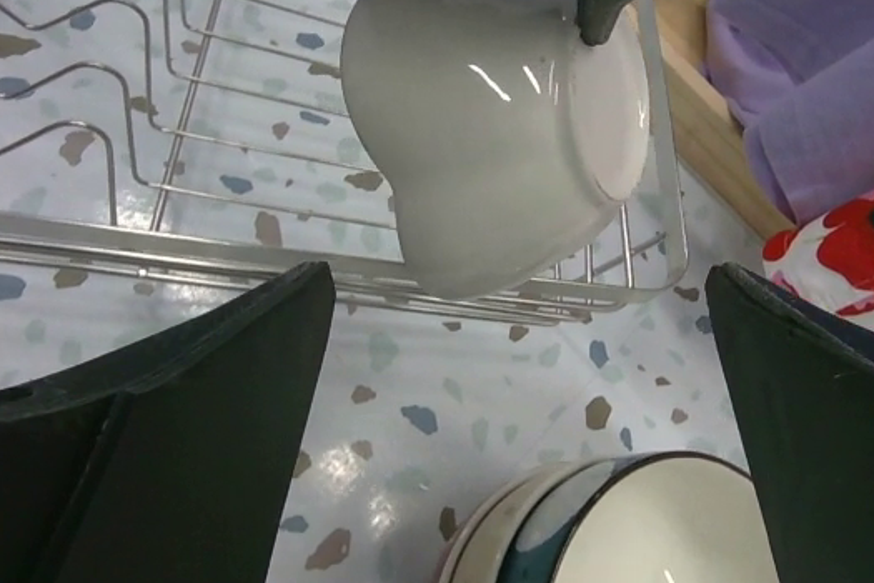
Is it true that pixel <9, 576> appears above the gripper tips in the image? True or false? False.
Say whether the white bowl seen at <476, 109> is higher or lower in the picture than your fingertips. Higher.
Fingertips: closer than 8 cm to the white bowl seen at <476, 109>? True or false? True.
